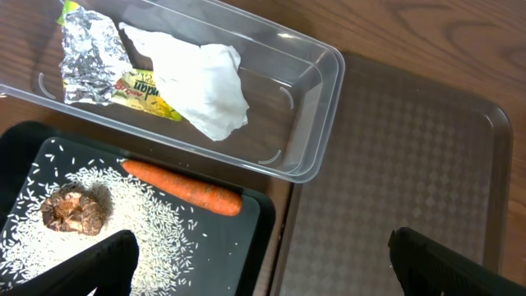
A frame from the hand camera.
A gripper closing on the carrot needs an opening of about 2.4 centimetres.
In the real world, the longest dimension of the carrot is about 13.0 centimetres.
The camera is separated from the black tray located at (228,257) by 30.4 centimetres.
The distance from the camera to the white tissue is 29.0 centimetres.
